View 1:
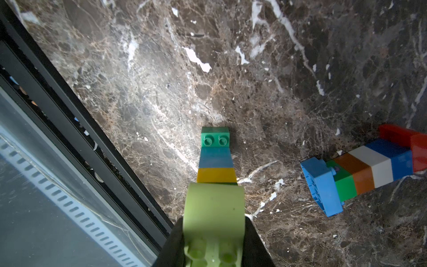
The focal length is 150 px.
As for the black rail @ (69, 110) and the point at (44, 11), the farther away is the black rail @ (69, 110).
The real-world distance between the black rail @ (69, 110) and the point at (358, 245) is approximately 0.47 metres.
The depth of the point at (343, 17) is 0.14 metres.
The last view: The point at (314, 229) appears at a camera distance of 0.24 metres.
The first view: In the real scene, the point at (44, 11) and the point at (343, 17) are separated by 0.28 metres, point to point.
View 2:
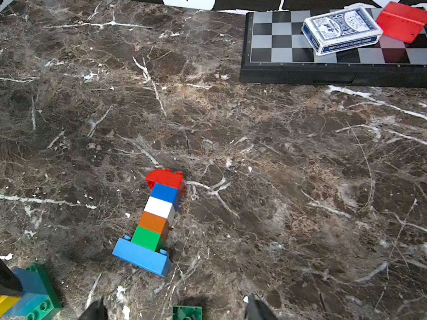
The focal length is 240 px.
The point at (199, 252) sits 0.29 metres from the camera.
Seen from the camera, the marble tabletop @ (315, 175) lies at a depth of 0.35 metres.
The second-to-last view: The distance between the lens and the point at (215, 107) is 0.17 metres.
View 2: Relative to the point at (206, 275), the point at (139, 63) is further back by 0.18 metres.
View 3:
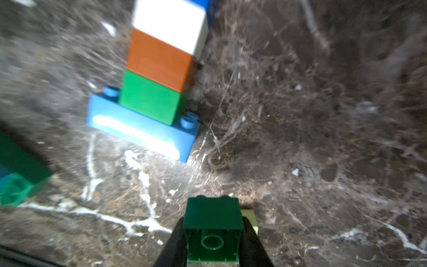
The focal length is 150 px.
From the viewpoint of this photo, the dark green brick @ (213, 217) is 0.08 metres away.
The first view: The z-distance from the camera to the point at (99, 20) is 0.14 metres.
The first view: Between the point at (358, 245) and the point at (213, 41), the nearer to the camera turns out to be the point at (213, 41).
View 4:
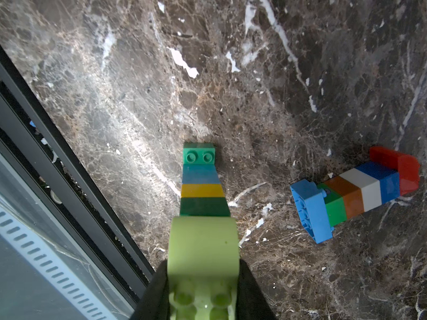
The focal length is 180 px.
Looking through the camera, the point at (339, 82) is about 0.19 metres away.
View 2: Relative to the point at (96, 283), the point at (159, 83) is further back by 0.17 metres.
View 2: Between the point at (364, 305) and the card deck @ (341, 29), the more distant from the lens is the card deck @ (341, 29).
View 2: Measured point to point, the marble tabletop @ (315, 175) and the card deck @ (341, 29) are 0.23 metres apart.
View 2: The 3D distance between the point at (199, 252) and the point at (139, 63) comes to 0.36 metres.
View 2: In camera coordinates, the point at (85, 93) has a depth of 0.43 metres.
